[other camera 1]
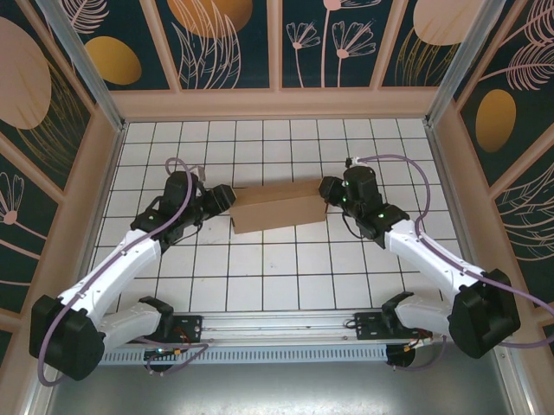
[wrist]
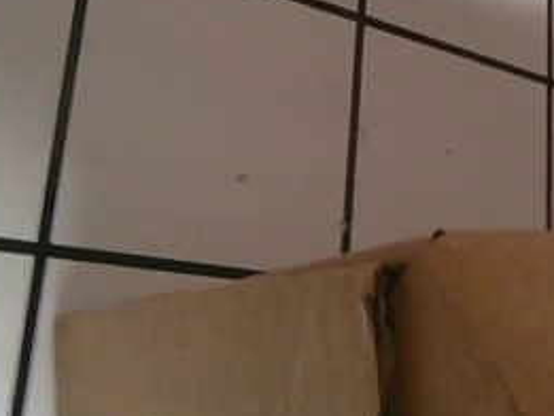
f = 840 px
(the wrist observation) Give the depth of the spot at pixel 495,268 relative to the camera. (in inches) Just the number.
4.5
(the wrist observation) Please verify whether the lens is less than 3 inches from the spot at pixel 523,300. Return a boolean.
false
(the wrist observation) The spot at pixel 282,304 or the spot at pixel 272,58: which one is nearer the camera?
spot at pixel 282,304
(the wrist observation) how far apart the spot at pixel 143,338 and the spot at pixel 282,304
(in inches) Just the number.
2.5
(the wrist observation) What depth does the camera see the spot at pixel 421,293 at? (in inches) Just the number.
4.3
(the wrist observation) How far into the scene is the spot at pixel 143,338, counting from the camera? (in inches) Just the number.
7.4
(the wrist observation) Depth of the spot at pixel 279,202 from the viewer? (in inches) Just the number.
11.2
